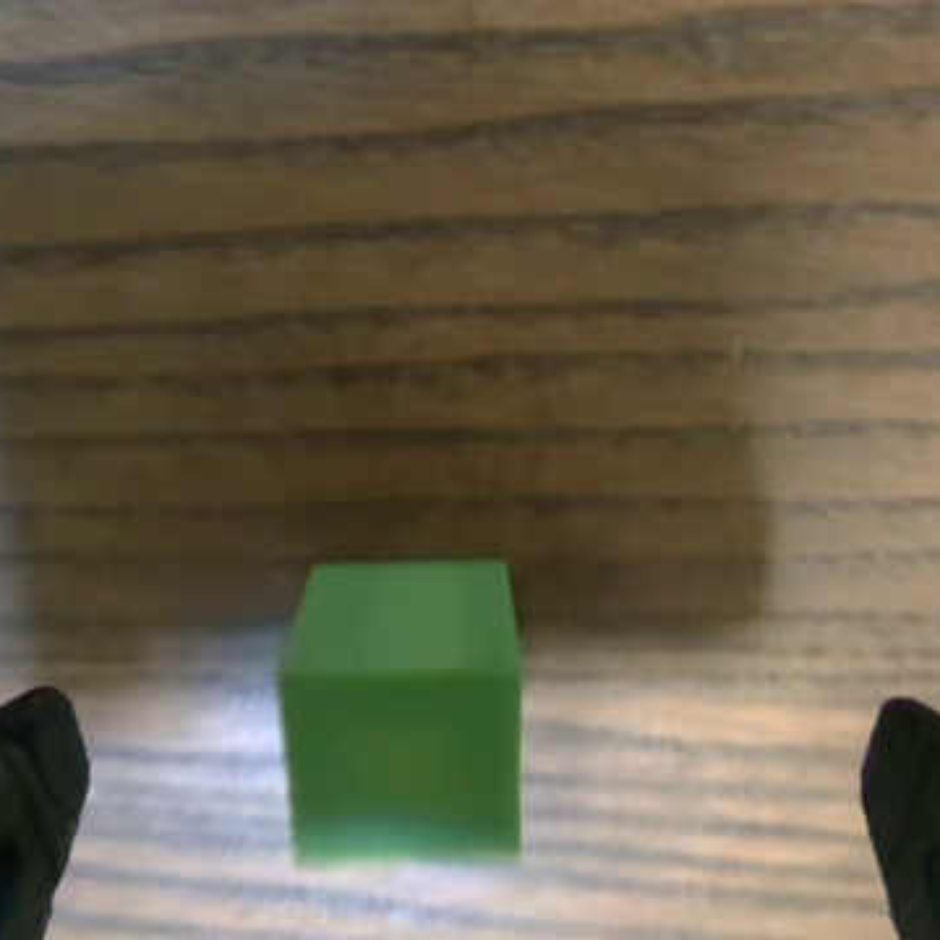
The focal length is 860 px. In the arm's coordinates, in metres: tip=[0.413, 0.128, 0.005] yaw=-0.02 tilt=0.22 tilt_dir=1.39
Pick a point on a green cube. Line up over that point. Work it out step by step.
Green cube: pixel (398, 706)
Where the gripper would land: (471, 741)
Offset right in the image ≈ -0.008 m
Offset up in the image ≈ 0.007 m
Image right, in the arm's axes = (cos(yaw), sin(yaw)) = (cos(-0.02), sin(-0.02)) = (1.000, -0.020)
Image up, in the arm's axes = (-sin(yaw), cos(yaw)) = (0.020, 1.000)
Move = offset right · image right + offset up · image up = -0.008 · (1.000, -0.020) + 0.007 · (0.020, 1.000) = (-0.008, 0.007) m
New position = tip + move = (0.413, 0.128) + (-0.008, 0.007) = (0.405, 0.135) m
Distance to move = √((-0.008)² + 0.007²) = 0.011 m
Already lined up (within 0.02 m)? 0.011 < 0.02, so yes
